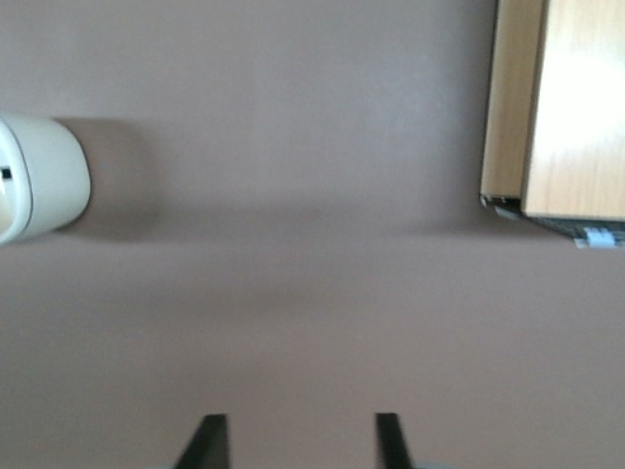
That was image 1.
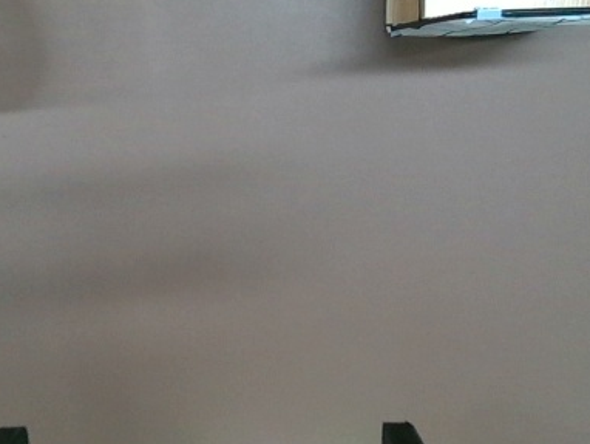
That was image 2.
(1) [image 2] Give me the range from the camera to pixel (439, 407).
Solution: 29.7 inches
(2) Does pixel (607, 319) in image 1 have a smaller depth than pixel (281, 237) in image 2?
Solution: Yes
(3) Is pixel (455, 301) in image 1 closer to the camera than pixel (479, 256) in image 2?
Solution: Yes
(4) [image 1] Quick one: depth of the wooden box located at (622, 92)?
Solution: 14.3 inches
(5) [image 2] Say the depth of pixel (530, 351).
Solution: 29.1 inches
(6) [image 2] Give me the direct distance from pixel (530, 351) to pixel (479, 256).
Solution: 5.6 inches
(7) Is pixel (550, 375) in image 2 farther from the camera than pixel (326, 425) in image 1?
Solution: Yes
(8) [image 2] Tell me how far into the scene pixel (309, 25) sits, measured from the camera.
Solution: 24.5 inches
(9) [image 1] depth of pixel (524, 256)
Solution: 21.8 inches
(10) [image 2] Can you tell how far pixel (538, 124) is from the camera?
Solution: 26.1 inches
